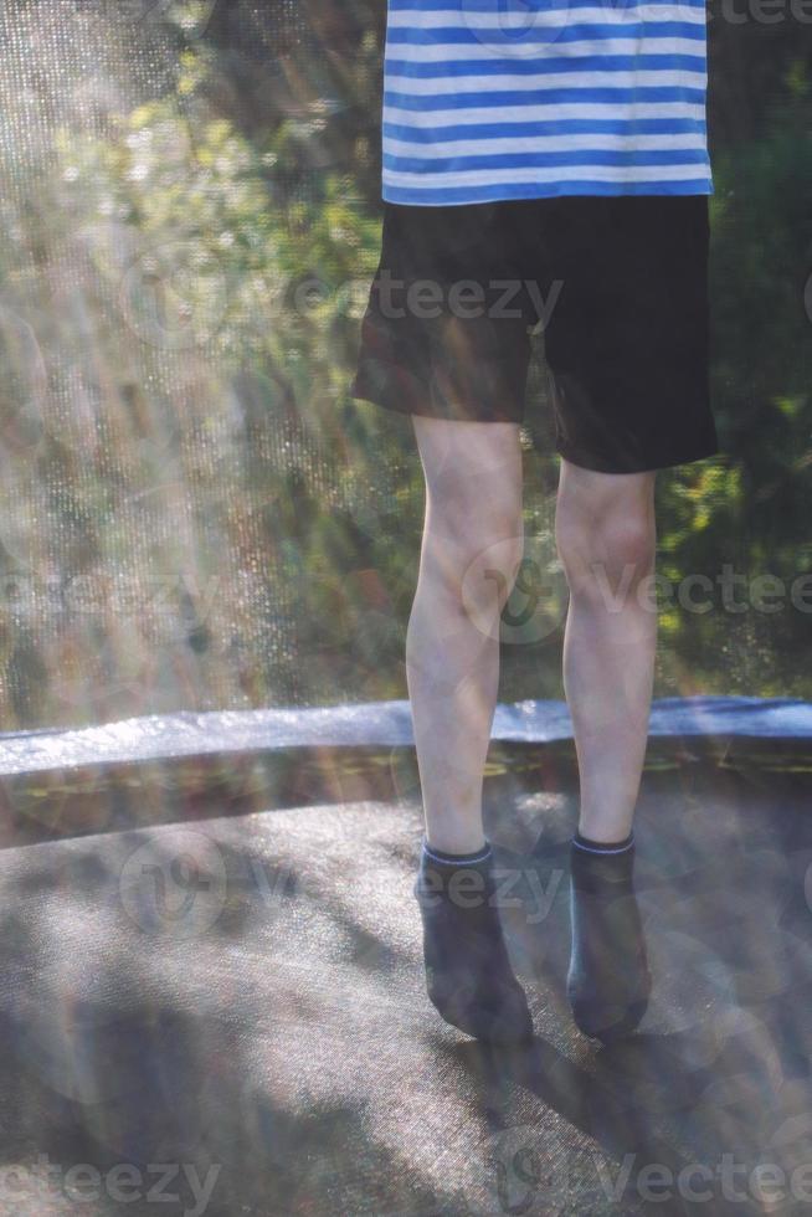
Query: What is the depth value of the black shorts?
A. 317 centimeters
B. 184 centimeters
Result: B.
Query: How far is it from the dark grey sock seen at column 605, row 940 over to the black shorts seen at column 564, row 297?
A. 101 centimeters
B. 172 centimeters
C. 59 centimeters
Result: C.
Query: Depth to the dark grey sock seen at column 605, row 940, please.
A. 81 centimeters
B. 187 centimeters
C. 123 centimeters
D. 53 centimeters
Result: B.
